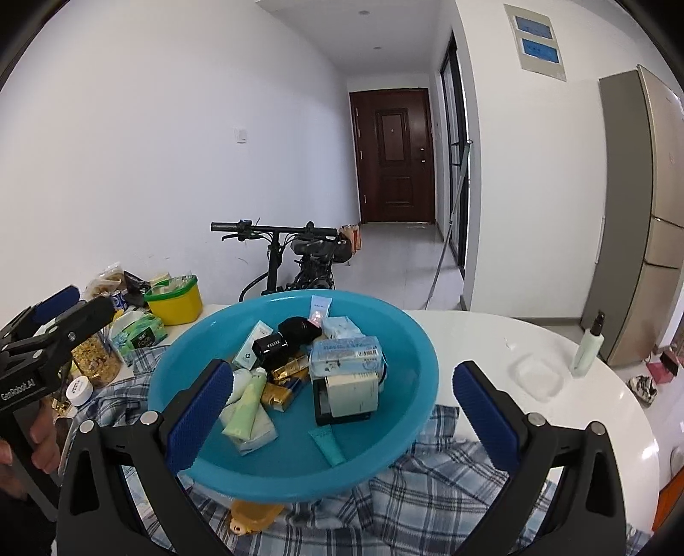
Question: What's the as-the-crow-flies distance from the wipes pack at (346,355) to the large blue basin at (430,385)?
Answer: Roughly 8.6 cm

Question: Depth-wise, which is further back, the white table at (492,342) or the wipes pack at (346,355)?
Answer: The white table

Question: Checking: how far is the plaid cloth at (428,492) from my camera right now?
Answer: Roughly 18.5 cm

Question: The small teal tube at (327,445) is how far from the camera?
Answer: Roughly 24.7 cm

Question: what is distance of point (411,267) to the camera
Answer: Roughly 245.5 cm

